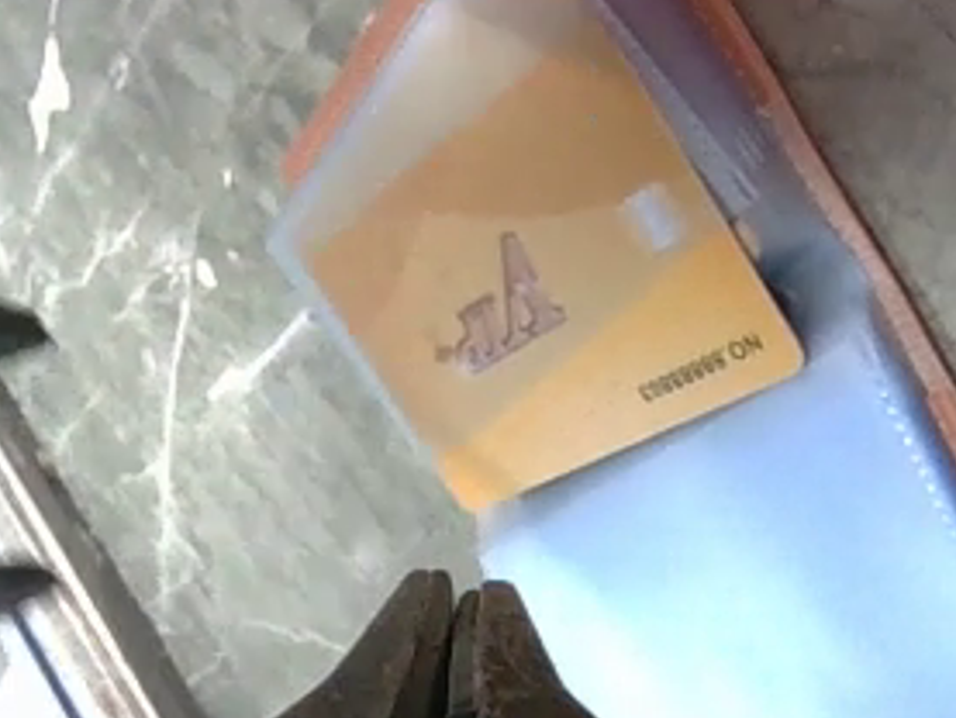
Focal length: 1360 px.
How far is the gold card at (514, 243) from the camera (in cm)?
21.0
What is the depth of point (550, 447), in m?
0.213
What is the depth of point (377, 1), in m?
0.240
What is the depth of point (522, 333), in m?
0.211
